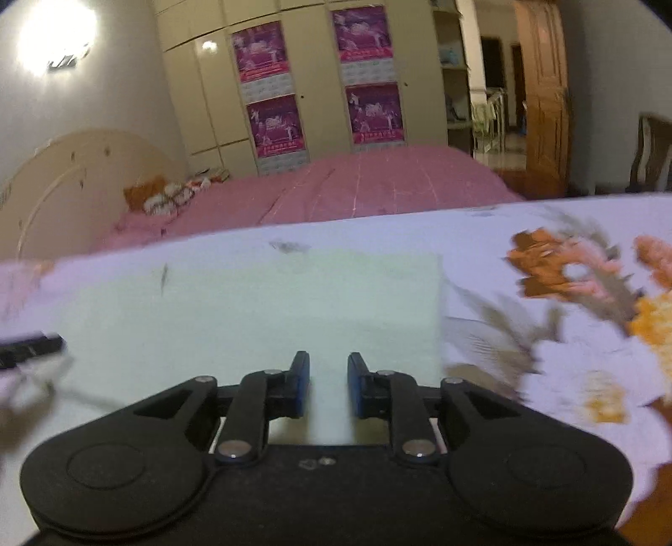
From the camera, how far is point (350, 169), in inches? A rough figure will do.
Approximately 60 inches

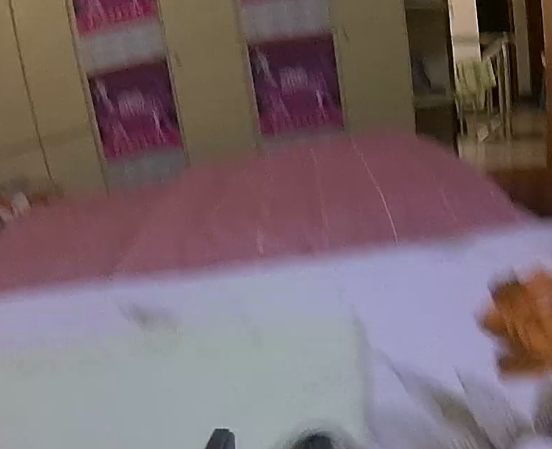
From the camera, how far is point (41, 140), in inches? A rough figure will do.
Approximately 96 inches

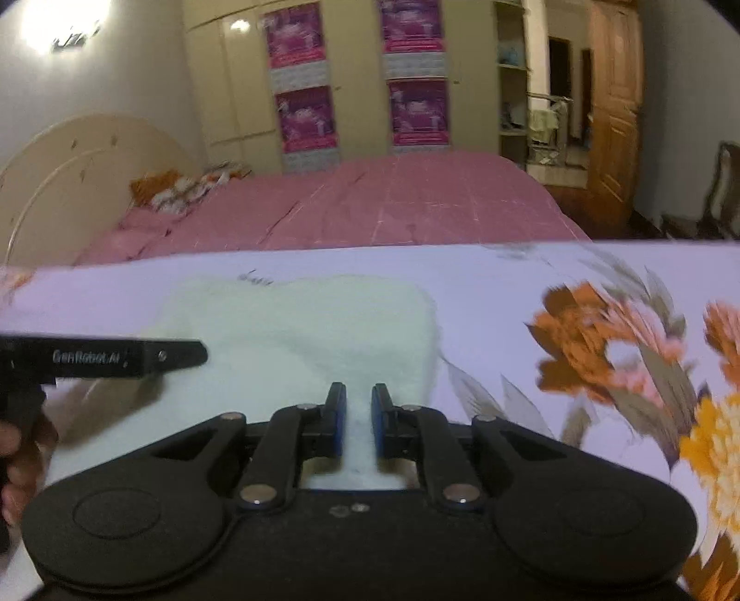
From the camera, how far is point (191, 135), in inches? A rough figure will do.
Approximately 78 inches

